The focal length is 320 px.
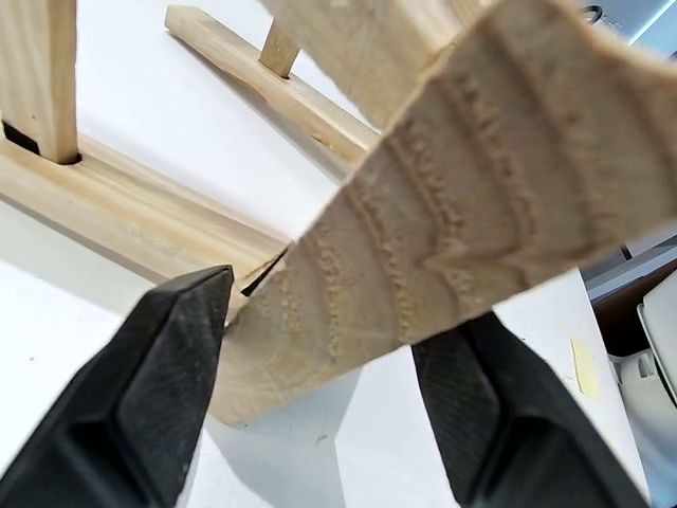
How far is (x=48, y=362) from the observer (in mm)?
96

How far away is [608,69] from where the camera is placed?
0.035 meters

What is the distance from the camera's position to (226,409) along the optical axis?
0.107 meters

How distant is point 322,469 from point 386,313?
0.282ft

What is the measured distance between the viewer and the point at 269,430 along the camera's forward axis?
0.383 feet

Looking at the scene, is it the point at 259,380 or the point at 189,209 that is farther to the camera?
the point at 189,209

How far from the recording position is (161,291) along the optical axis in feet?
0.225

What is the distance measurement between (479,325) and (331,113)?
8.93 inches

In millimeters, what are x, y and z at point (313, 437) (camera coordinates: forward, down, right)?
(122, 65, -8)

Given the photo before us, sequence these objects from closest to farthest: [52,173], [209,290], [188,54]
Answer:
[209,290], [52,173], [188,54]

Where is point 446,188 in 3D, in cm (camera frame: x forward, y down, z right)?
(5.1, -1.2, 1.8)

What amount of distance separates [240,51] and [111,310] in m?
0.226

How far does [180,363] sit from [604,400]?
1.214ft

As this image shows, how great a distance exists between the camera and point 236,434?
0.367 feet

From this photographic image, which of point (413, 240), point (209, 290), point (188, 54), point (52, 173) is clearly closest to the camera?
point (413, 240)

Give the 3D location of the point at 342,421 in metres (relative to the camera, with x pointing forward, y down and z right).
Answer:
(0.130, 0.063, 0.003)

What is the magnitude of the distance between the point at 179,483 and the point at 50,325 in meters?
0.074

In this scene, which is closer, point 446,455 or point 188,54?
point 446,455

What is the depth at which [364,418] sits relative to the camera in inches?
5.33

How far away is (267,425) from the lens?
0.386ft

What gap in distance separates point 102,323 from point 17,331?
0.072ft

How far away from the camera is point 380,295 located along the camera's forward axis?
61mm
